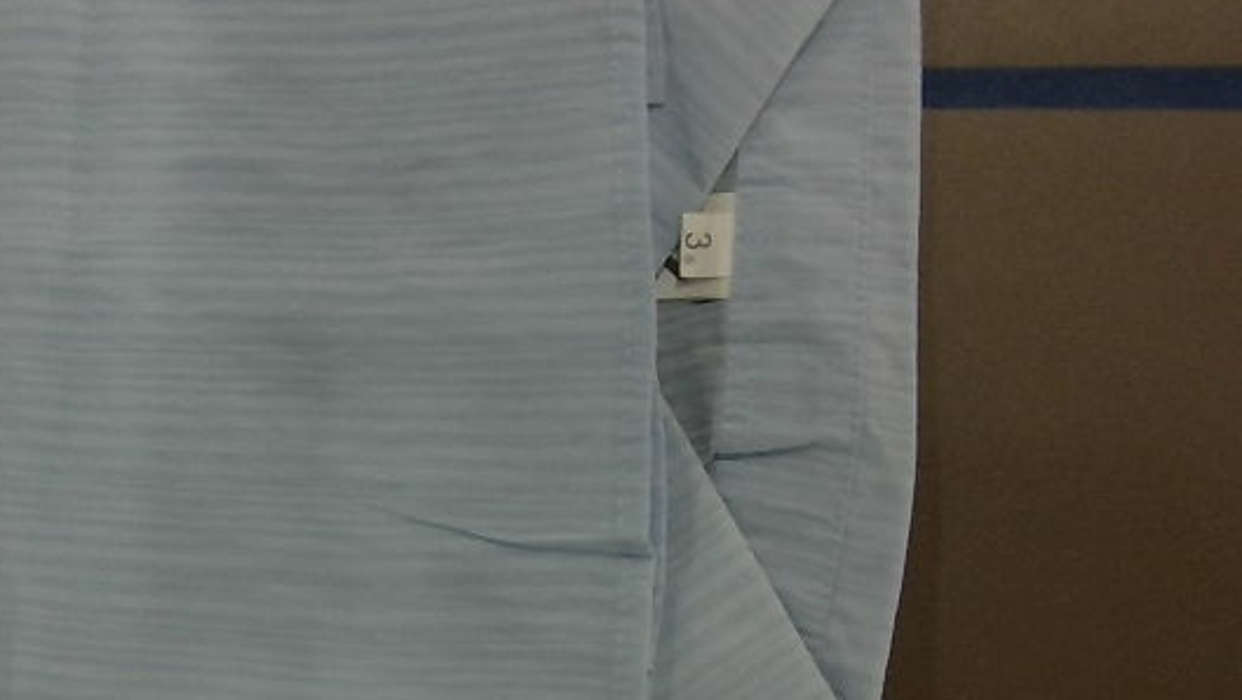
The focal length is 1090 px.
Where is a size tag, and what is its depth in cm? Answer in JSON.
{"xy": [696, 273], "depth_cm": 25.3}
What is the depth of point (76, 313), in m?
0.278
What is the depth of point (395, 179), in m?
0.268
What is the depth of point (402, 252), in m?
0.266
